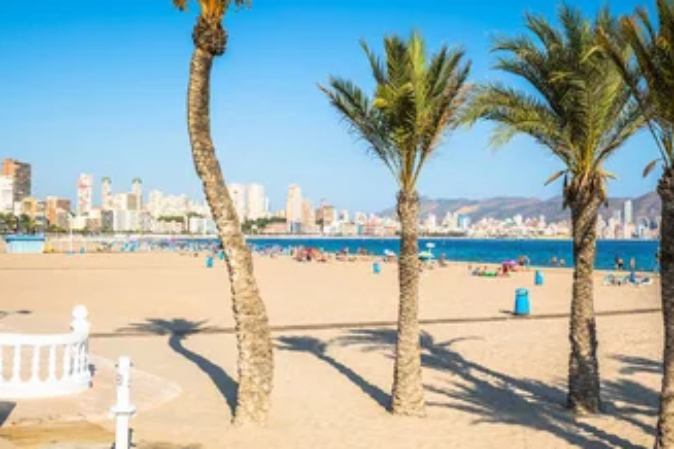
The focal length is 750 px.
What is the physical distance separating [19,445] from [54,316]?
15451 millimetres

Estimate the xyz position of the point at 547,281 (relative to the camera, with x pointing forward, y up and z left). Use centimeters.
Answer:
(4572, -347, -1288)

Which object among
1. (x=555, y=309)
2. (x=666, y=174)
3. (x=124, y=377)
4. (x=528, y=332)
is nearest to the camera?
(x=124, y=377)

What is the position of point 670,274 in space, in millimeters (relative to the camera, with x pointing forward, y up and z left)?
(8787, -597, -3948)

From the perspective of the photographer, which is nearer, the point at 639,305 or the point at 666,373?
the point at 666,373

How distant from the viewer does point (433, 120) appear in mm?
11235

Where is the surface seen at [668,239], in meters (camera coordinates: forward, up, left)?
(8.79, -0.18, -3.92)

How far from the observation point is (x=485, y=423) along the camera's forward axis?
10817 millimetres

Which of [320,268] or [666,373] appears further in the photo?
[320,268]

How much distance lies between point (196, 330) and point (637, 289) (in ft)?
91.9

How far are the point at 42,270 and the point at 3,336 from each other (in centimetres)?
4065

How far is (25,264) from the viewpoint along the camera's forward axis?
184 feet

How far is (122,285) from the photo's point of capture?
3782 centimetres

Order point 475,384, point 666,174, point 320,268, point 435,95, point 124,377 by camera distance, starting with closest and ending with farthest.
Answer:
point 124,377
point 666,174
point 435,95
point 475,384
point 320,268

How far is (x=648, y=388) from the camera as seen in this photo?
45.0 ft

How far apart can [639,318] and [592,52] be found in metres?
17.7

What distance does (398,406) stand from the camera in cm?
1121

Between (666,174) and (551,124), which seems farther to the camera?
(551,124)

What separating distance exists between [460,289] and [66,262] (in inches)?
1448

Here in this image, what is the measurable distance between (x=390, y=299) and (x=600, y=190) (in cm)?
2037

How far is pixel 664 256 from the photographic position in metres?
8.78

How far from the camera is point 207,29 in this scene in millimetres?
9941

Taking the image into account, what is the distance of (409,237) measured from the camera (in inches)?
445
